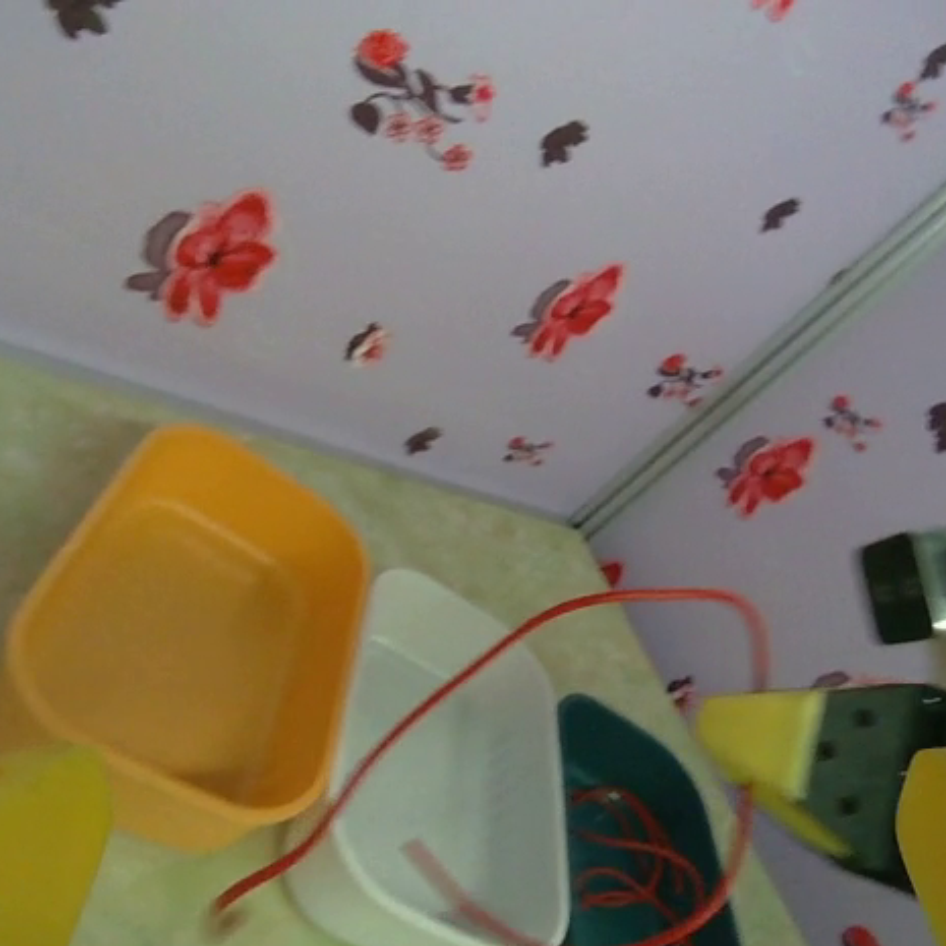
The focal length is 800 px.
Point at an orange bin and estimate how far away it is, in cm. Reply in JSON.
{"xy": [182, 641], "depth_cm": 46.9}
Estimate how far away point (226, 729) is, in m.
0.450
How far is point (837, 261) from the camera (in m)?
0.860
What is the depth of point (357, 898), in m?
0.379
